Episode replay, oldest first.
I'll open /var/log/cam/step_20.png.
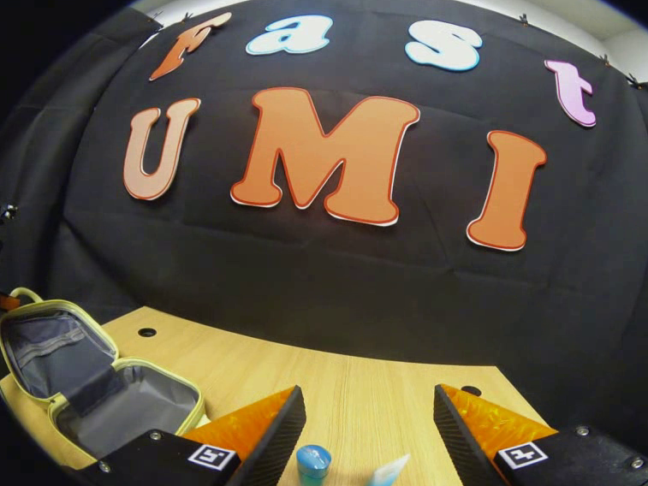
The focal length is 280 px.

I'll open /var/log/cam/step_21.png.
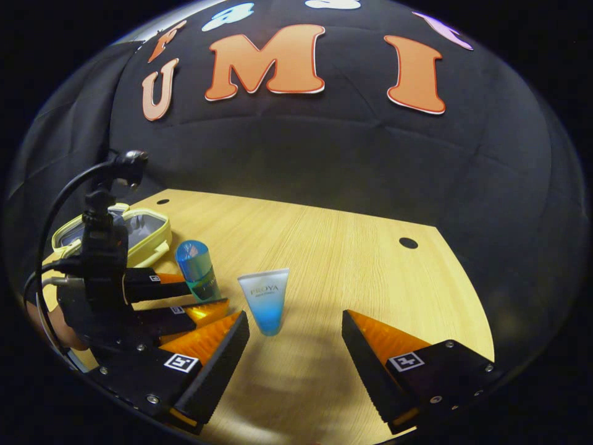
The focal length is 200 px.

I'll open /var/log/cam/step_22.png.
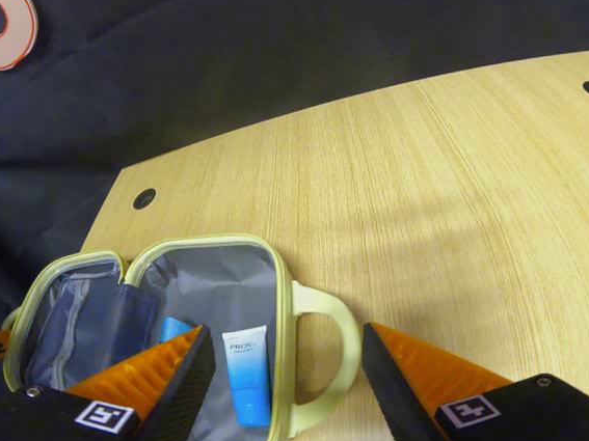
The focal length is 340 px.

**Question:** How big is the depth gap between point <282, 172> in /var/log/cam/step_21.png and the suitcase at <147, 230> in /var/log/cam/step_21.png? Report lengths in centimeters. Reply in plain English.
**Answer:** By about 14.1 cm.

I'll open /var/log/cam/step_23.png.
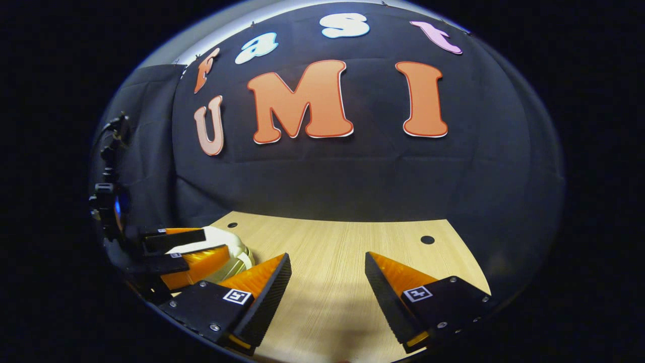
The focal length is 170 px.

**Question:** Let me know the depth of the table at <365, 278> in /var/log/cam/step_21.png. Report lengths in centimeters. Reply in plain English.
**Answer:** I'd say 32.8 cm.

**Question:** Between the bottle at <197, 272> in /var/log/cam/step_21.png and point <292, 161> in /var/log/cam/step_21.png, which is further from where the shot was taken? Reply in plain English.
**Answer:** Farther: point <292, 161> in /var/log/cam/step_21.png

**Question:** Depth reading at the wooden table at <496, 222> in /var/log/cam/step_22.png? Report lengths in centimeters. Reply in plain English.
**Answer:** That's 31.3 cm.

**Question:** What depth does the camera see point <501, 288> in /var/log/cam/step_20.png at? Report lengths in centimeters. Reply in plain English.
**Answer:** It's about 51.7 cm away.

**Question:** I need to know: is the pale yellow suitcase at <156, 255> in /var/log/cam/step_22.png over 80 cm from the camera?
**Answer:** no

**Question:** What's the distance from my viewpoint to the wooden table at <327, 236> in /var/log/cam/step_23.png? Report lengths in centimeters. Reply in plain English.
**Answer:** Close to 53.8 cm.

